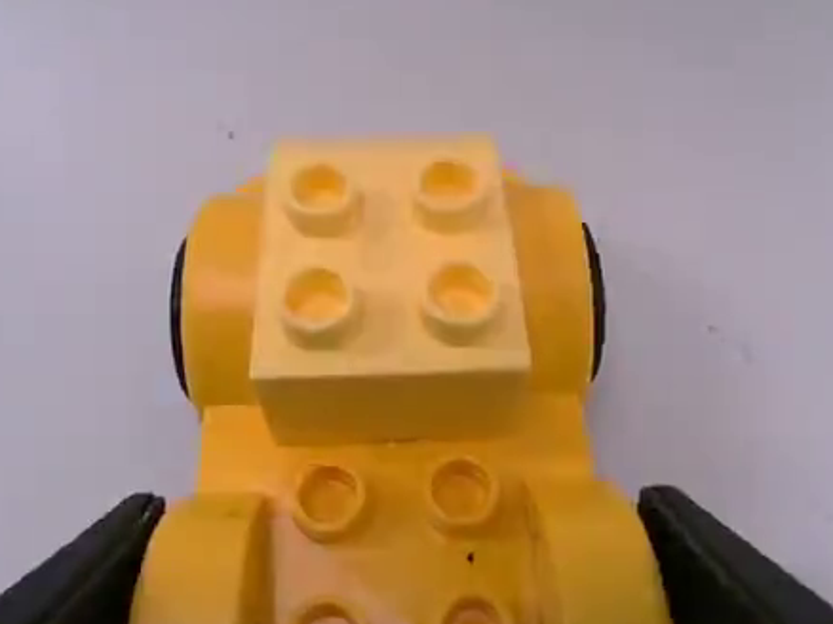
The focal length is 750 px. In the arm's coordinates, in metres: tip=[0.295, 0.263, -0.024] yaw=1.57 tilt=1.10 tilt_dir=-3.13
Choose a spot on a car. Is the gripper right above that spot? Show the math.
Car: at (398, 465)
Spot straight below the gripper: (407, 535)
Error right in the image ≈ 0.000 m
Error up in the image ≈ 0.004 m
Image right, in the arm's axes = (cos(yaw), sin(yaw)) = (cos(1.57), sin(1.57)) = (0.001, 1.000)
Image up, in the arm's axes = (-sin(yaw), cos(yaw)) = (-1.000, 0.001)
Move = error right * image right + error up * image up = 0.000 * (0.001, 1.000) + 0.004 * (-1.000, 0.001) = (-0.004, 0.000) m
Target = tip + move = (0.295, 0.263) + (-0.004, 0.000) = (0.291, 0.263) m
Length of the move = sqrt((-0.004)^2 + 0.000^2) = 0.004 m
Lined up (within 0.02 m)? 0.004 < 0.02, so yes
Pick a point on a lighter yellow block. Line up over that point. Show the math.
Lighter yellow block: at (387, 253)
Spot straight below the gripper: (407, 535)
Error right in the image ≈ -0.001 m
Error up in the image ≈ 0.024 m
Image right, in the arm's axes = (cos(yaw), sin(yaw)) = (cos(1.57), sin(1.57)) = (0.001, 1.000)
Image up, in the arm's axes = (-sin(yaw), cos(yaw)) = (-1.000, 0.001)
Move = error right * image right + error up * image up = -0.001 * (0.001, 1.000) + 0.024 * (-1.000, 0.001) = (-0.024, -0.001) m
Target = tip + move = (0.295, 0.263) + (-0.024, -0.001) = (0.271, 0.262) m
Length of the move = sqrt((-0.024)^2 + (-0.001)^2) = 0.024 m
Lined up already (within 0.02 m)? 0.024 >= 0.02, so no
